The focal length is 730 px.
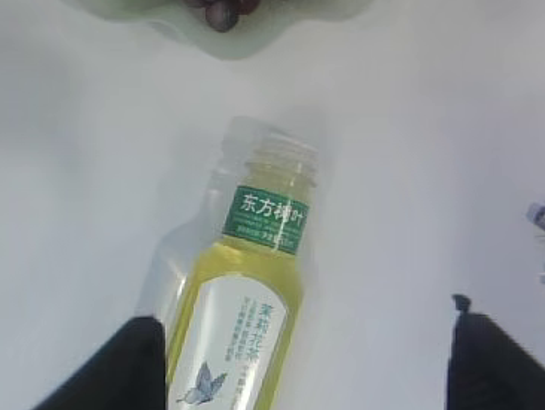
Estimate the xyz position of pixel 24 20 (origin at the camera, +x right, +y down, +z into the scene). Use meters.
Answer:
(-0.140, -0.105, 0.417)

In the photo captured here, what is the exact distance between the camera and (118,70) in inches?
16.51

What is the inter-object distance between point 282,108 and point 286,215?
0.081 meters

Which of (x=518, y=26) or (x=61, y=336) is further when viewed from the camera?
(x=518, y=26)

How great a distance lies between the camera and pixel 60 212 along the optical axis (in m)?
0.411

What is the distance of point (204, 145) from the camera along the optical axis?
420mm

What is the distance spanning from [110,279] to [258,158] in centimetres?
10.9

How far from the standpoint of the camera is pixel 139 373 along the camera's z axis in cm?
10.1

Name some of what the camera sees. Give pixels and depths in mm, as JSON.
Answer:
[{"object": "bottle", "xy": [234, 394], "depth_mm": 353}]

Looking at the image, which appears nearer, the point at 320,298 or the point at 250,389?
the point at 250,389

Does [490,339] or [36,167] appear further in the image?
[36,167]

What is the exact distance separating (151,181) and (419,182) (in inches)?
6.11

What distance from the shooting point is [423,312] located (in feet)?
1.383

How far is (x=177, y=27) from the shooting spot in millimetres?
424

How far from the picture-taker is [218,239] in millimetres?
416

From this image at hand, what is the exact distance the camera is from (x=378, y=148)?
1.400ft

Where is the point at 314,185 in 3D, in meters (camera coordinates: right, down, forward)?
(0.022, -0.010, 0.385)

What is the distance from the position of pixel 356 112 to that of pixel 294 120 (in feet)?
0.123
